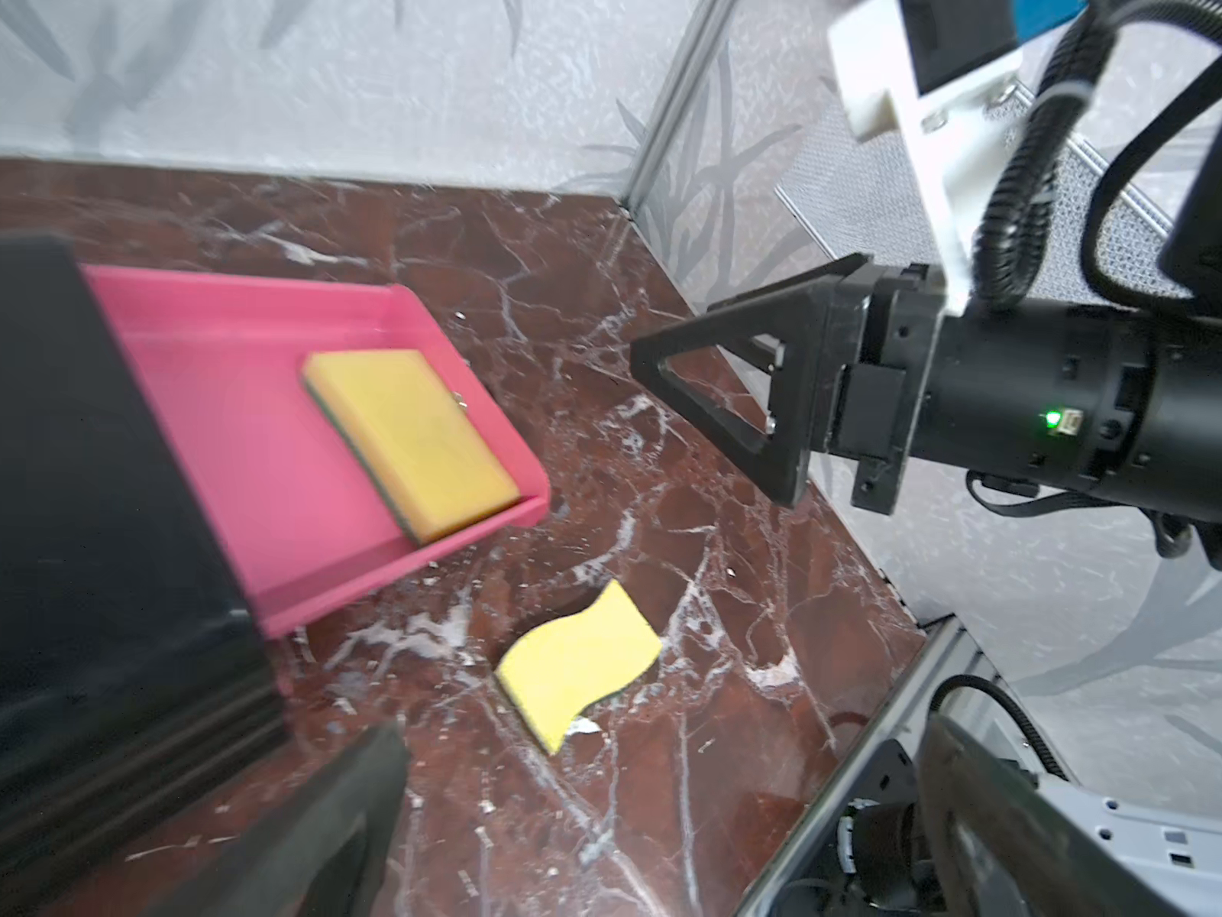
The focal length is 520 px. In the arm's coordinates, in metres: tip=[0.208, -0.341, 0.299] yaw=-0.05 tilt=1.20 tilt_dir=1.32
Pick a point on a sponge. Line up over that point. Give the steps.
Sponge: pixel (593, 651)
Where the gripper would land: (420, 852)
Error right in the picture ≈ 0.084 m
Error up in the picture ≈ 0.113 m
Picture right, in the arm's axes = (cos(yaw), sin(yaw)) = (cos(-0.05), sin(-0.05)) = (0.999, -0.050)
Picture up, in the arm's axes = (-sin(yaw), cos(yaw)) = (0.050, 0.999)
Move = error right × picture right + error up × picture up = 0.084 × (0.999, -0.050) + 0.113 × (0.050, 0.999) = (0.090, 0.109) m
New position = tip + move = (0.208, -0.341) + (0.090, 0.109) = (0.298, -0.232) m
Distance to move = √(0.090² + 0.109²) = 0.141 m
Lined up already (within 0.02 m)? 0.141 ≥ 0.02, so no
